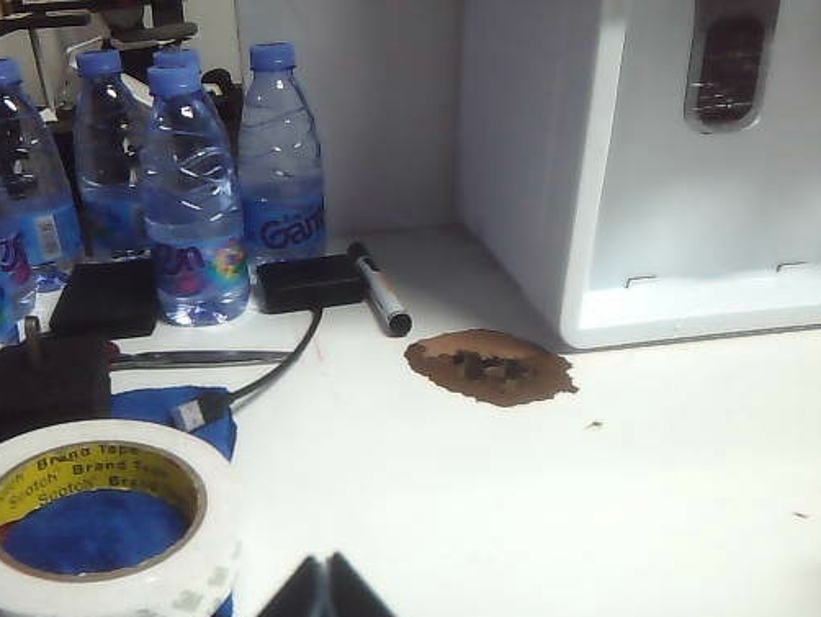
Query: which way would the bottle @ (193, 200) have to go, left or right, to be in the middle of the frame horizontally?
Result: right
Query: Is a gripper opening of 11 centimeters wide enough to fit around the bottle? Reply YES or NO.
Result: YES
